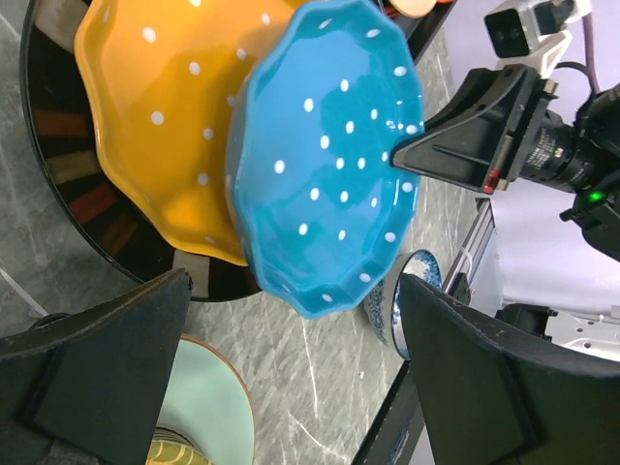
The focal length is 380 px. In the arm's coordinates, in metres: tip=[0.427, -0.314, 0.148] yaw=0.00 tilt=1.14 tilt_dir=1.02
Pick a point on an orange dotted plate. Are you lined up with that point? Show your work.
Orange dotted plate: pixel (165, 65)
Spot straight below the gripper: (168, 264)
Error right in the image ≈ -0.011 m
Error up in the image ≈ 0.106 m
Image right, in the arm's axes = (cos(yaw), sin(yaw)) = (cos(0.00), sin(0.00)) = (1.000, 0.000)
Image up, in the arm's axes = (-sin(yaw), cos(yaw)) = (0.000, 1.000)
Move = error right · image right + error up · image up = -0.011 · (1.000, 0.000) + 0.106 · (0.000, 1.000) = (-0.011, 0.106) m
Target = tip + move = (0.427, -0.314) + (-0.011, 0.106) = (0.416, -0.208) m
Length of the move = √((-0.011)² + 0.106²) = 0.107 m
Lined up (within 0.02 m)? 0.107 ≥ 0.02, so no
